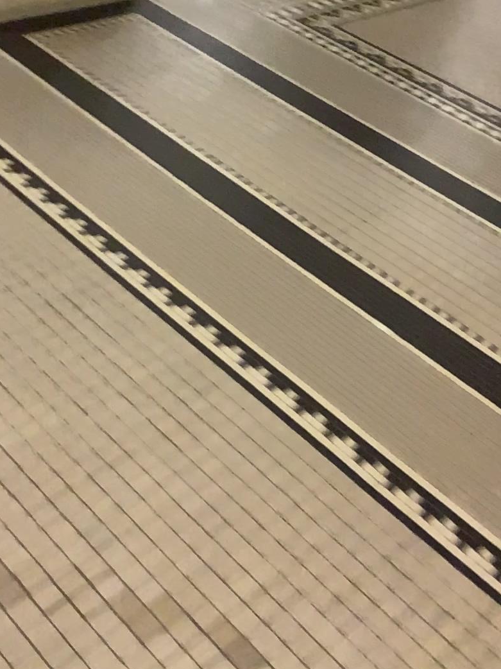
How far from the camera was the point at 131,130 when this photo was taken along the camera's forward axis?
9.31 feet

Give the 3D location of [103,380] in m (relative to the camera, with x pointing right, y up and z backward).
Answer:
(-0.29, -0.09, -2.04)

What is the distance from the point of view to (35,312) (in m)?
2.16

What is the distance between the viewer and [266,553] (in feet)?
5.89

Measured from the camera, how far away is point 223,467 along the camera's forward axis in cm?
193

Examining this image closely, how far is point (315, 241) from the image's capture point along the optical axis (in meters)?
2.56

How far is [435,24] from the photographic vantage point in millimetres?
3906

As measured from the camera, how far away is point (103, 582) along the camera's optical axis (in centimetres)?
169

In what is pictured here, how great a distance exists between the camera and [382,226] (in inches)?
105

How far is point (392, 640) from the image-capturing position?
171 centimetres

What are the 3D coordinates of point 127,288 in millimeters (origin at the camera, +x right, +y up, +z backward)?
(-276, 102, -2283)

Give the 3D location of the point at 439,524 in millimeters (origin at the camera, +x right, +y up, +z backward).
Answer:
(342, -340, -1913)

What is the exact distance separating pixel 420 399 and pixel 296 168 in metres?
0.92
